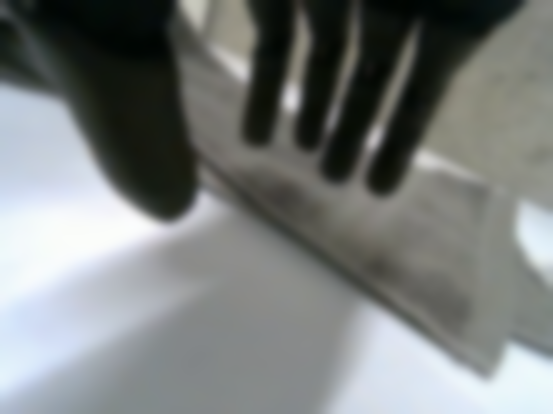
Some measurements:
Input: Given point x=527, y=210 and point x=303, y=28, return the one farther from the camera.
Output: Point x=303, y=28.
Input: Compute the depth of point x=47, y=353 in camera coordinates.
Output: Around 126 mm.
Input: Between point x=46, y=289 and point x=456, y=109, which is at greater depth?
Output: Point x=456, y=109.
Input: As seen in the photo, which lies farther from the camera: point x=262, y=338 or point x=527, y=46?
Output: Point x=527, y=46.
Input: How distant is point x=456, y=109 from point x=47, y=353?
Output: Around 646 mm.
